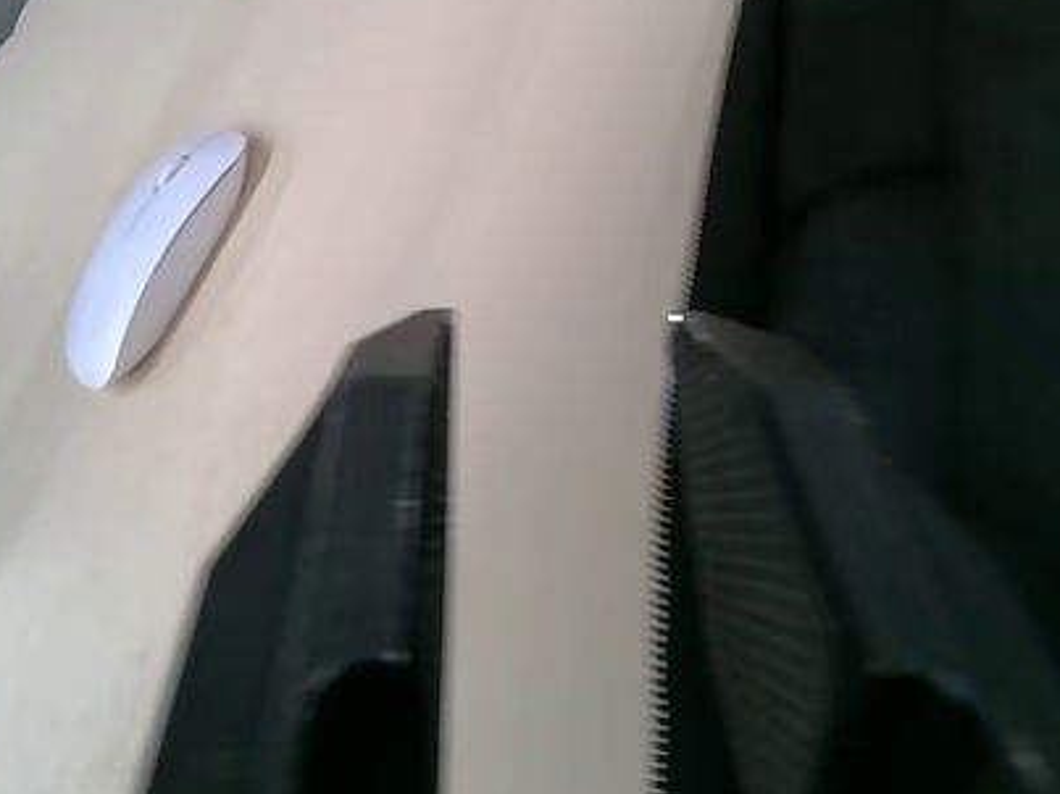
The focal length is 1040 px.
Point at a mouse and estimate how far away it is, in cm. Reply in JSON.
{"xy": [156, 258], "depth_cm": 37.0}
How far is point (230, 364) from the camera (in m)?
0.34
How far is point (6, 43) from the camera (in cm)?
71.0
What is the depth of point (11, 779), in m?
0.30
